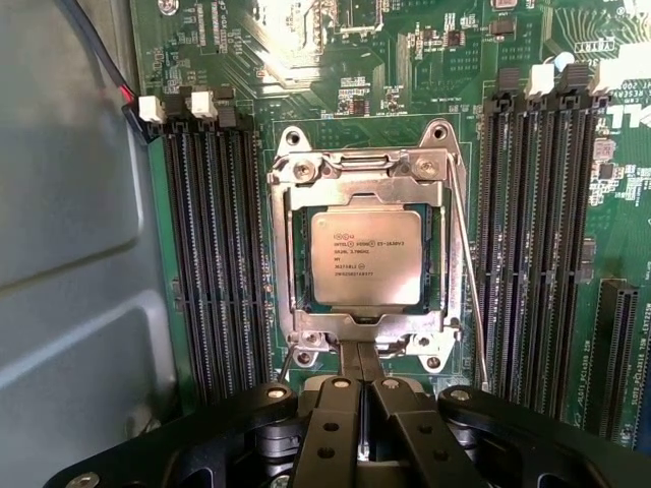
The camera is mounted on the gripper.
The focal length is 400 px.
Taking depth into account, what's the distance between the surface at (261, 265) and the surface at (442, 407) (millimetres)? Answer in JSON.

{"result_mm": 96}

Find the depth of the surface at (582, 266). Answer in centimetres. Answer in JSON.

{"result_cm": 15.4}

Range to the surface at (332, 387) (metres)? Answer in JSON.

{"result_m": 0.112}

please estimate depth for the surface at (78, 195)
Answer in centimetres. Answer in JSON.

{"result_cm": 13.4}

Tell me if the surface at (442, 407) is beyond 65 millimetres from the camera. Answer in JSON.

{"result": true}

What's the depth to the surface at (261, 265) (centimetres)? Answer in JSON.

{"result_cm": 17.1}

